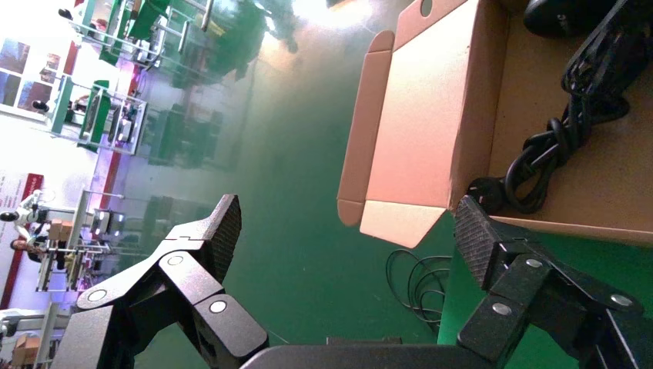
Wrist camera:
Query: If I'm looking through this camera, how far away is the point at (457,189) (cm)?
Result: 32.0 cm
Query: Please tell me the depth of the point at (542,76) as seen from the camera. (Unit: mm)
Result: 319 mm
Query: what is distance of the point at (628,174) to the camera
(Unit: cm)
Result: 25.7 cm
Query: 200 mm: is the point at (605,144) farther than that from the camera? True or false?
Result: true
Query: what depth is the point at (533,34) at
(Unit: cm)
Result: 33.4 cm
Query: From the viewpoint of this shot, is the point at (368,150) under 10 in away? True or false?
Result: false
